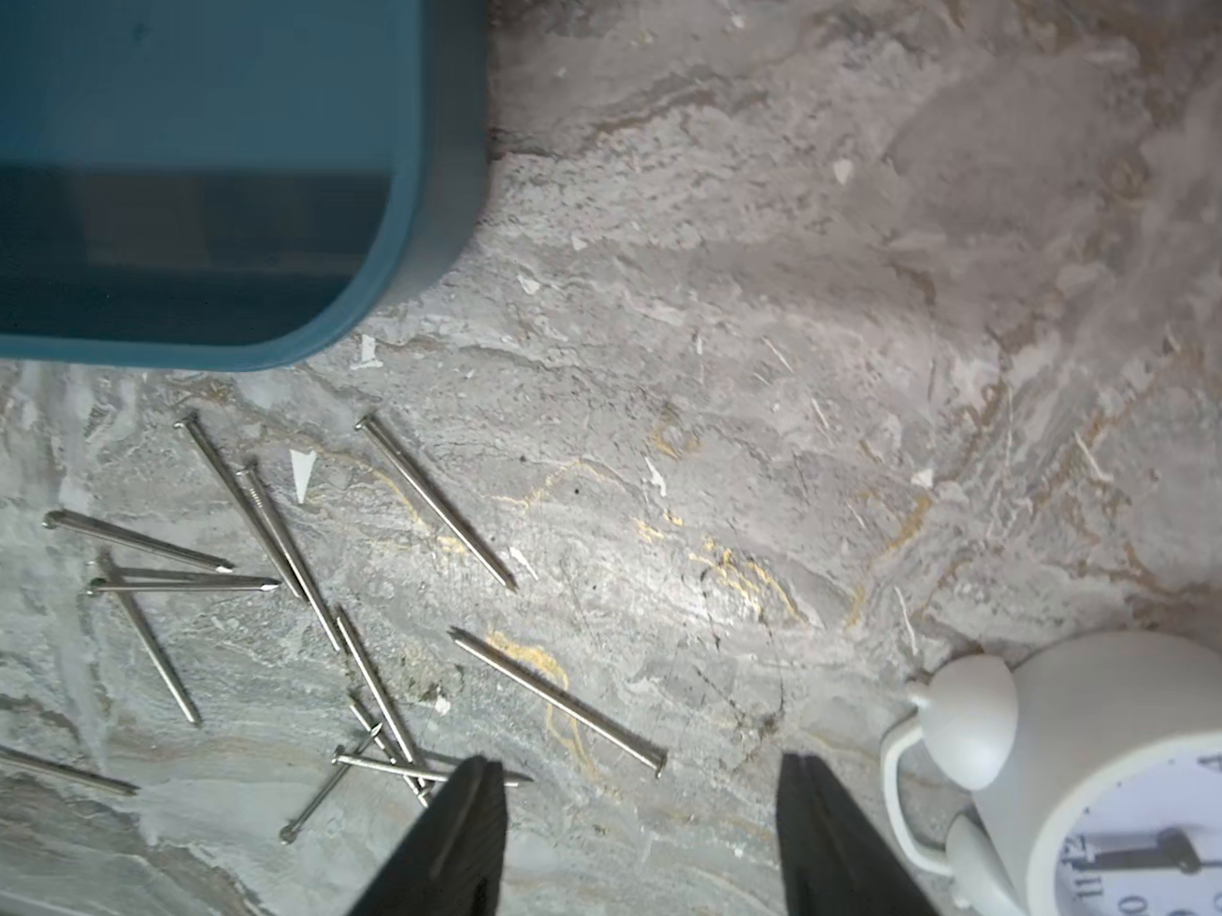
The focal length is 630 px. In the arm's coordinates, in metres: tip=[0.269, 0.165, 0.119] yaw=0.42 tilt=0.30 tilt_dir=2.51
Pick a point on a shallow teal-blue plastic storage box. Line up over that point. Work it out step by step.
Shallow teal-blue plastic storage box: pixel (136, 98)
Going straight down, the gripper lands at: (713, 531)
Offset right in the image ~ -0.181 m
Offset up in the image ~ 0.125 m
Image right, in the arm's axes = (cos(yaw), sin(yaw)) = (cos(0.42), sin(0.42)) = (0.913, 0.408)
Image up, in the arm's axes = (-sin(yaw), cos(yaw)) = (-0.408, 0.913)
Move = offset right * image right + offset up * image up = -0.181 * (0.913, 0.408) + 0.125 * (-0.408, 0.913) = (-0.216, 0.040) m
Goal = tip + move = (0.269, 0.165) + (-0.216, 0.040) = (0.053, 0.205) m
Length of the move = sqrt((-0.216)**2 + 0.040**2) = 0.220 m
Lined up before the move (within 0.02 m)? 0.220 >= 0.02, so no
